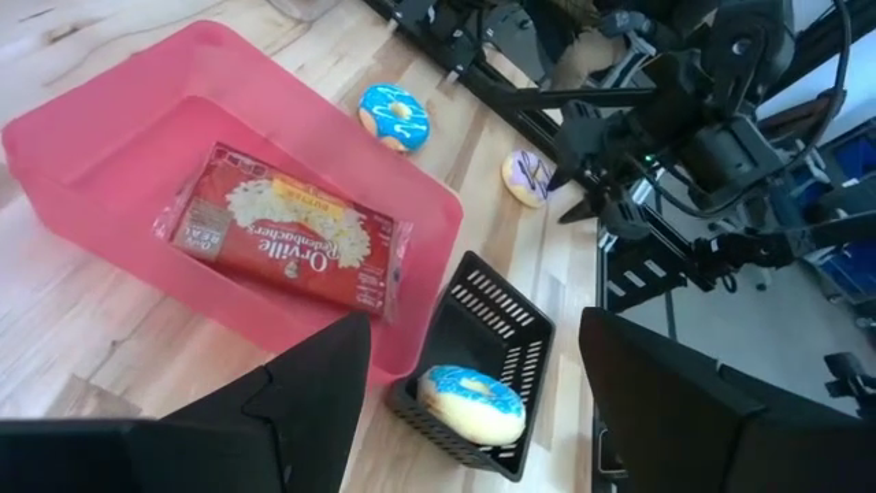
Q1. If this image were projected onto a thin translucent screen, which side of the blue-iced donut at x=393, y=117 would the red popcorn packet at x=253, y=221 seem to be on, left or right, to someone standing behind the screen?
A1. Right

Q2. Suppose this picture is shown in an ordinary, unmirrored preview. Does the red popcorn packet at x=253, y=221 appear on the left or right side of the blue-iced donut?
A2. Left

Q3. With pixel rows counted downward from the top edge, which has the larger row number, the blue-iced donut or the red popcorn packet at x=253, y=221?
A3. The red popcorn packet

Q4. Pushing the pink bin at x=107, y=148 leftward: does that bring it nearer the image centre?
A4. No

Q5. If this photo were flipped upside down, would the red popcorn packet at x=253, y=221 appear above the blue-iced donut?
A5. Yes

